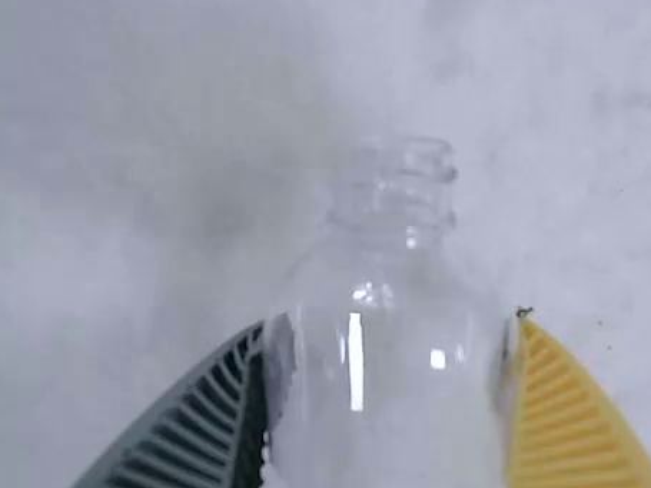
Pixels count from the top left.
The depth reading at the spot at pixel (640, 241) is 13.5 centimeters.
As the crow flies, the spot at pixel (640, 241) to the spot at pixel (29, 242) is 13.1 centimeters.
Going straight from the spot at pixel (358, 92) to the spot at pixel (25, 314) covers 8.9 centimeters.
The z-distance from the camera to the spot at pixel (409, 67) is 12.7 centimeters.
